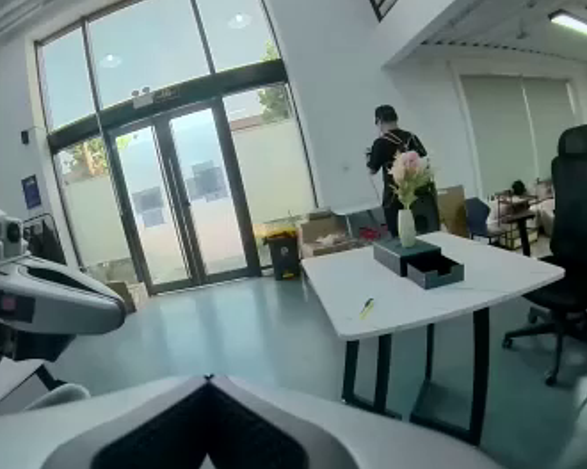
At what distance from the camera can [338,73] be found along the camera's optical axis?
3.242 m

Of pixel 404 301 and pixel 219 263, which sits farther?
pixel 219 263

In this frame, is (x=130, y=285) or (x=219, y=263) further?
(x=219, y=263)

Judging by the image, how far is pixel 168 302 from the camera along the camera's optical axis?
3.110m

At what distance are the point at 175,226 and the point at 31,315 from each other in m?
3.552

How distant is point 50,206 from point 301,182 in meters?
3.498

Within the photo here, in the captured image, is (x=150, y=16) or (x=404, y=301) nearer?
(x=404, y=301)

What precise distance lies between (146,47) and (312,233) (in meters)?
3.381

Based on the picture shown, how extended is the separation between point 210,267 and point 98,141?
2434 mm

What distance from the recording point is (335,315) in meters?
0.703

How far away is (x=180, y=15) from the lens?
116.79 inches

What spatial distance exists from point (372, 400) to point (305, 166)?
2.919m

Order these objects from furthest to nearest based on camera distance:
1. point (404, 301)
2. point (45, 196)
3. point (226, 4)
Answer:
1. point (226, 4)
2. point (45, 196)
3. point (404, 301)

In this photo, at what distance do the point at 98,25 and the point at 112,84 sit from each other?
1.089m

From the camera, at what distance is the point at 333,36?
316.7 centimetres

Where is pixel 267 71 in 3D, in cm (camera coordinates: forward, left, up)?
(331.1, 24.5, 215.6)

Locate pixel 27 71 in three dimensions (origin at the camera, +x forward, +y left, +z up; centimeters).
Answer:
(232.8, 362.4, 252.5)

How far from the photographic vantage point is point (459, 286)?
0.733 metres

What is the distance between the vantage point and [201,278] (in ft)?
11.605

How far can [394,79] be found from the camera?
335.5cm

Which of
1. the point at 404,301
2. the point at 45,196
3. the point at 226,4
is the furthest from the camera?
the point at 226,4

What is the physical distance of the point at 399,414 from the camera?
46.56 inches

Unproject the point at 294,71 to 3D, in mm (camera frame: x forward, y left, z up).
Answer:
(3164, -96, 2023)
